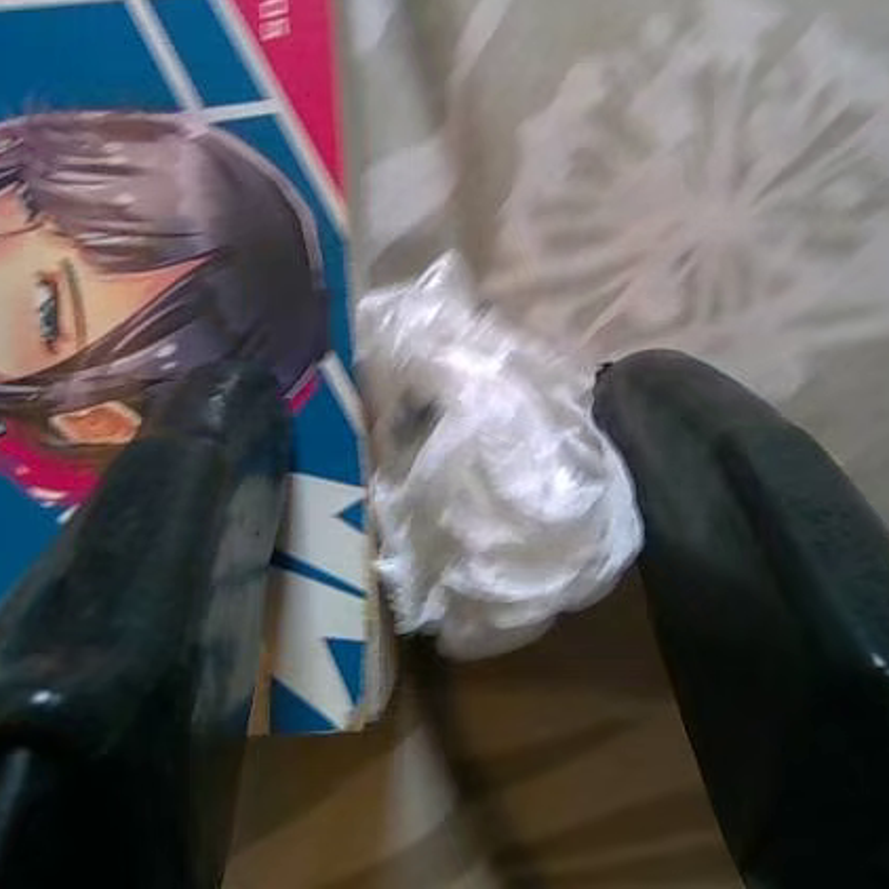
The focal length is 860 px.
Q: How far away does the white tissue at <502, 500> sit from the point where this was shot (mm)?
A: around 89 mm
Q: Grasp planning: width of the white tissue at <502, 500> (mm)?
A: around 29 mm
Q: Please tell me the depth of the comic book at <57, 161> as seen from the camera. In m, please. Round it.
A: around 0.11 m
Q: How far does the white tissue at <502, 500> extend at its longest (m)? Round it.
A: around 0.05 m
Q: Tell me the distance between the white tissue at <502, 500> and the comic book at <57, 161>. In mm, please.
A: around 71 mm
